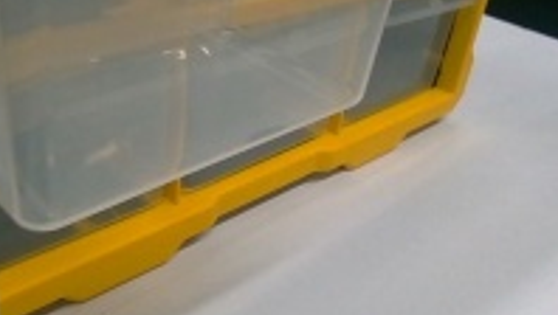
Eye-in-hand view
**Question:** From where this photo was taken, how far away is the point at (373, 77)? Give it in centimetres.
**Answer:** Roughly 38 cm from the viewpoint.

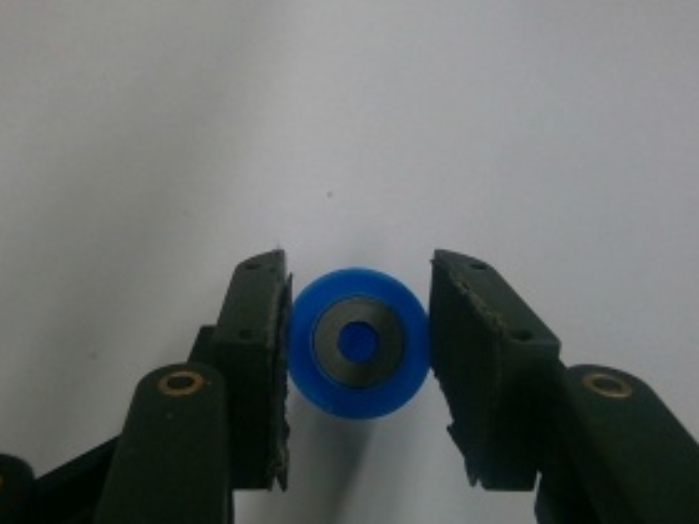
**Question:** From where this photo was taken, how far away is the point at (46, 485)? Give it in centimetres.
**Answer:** Roughly 6 cm from the viewpoint.

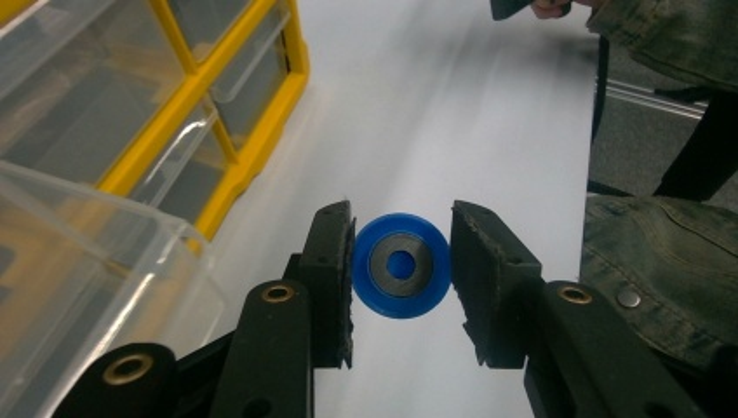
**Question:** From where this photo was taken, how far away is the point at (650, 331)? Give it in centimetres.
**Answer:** Roughly 33 cm from the viewpoint.

